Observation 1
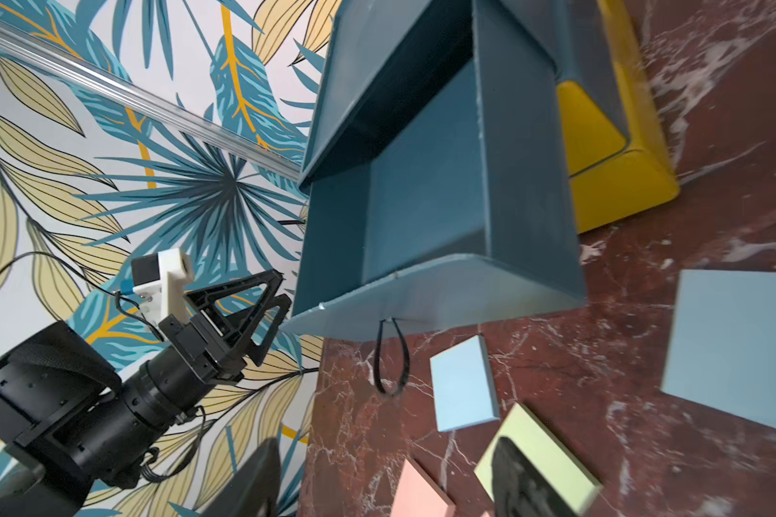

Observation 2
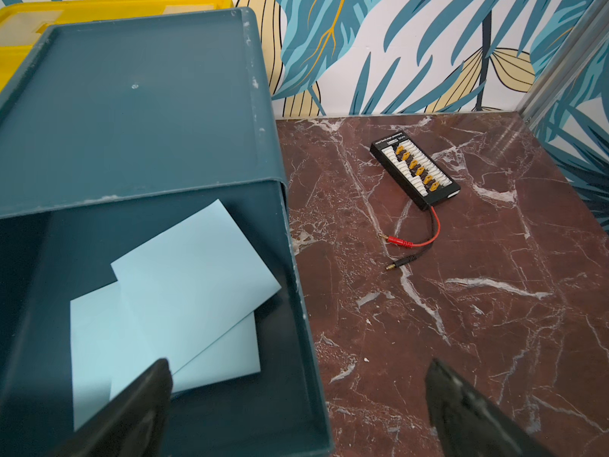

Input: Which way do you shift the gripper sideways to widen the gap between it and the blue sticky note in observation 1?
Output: left
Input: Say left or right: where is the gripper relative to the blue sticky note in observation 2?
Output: right
